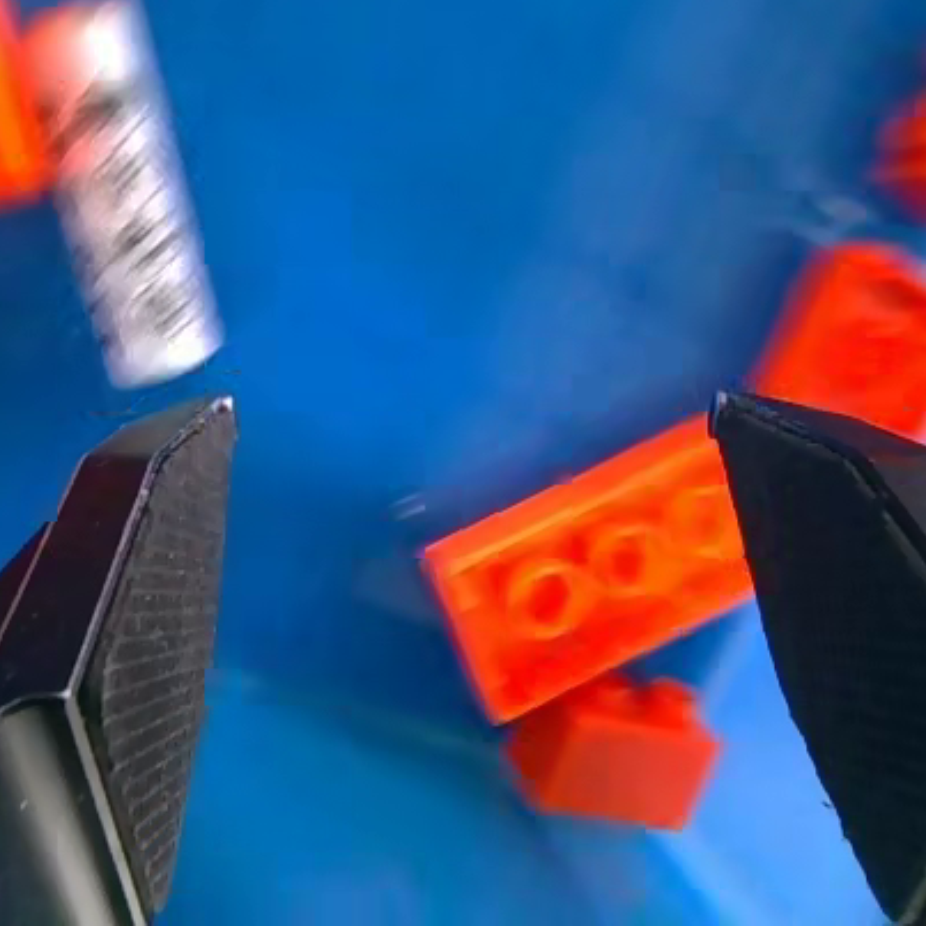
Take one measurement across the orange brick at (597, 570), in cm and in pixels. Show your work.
Physical size ~ 2.8 cm
Edges: (556, 486), (638, 654)
Size in pixels = sqrt((638 - 556)**2 + (654 - 486)**2) = 187 px
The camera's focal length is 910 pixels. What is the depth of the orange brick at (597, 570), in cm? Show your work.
Depth = focal length * physical size / size in pixels = 910 * 2.8 / 187 = 13.6 cm
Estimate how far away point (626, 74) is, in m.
0.137
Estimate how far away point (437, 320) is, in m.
0.138
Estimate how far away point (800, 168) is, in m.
0.145
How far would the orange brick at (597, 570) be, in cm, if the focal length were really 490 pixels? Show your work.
Depth = focal length * physical size / size in pixels = 490 * 2.8 / 187 = 7.3 cm
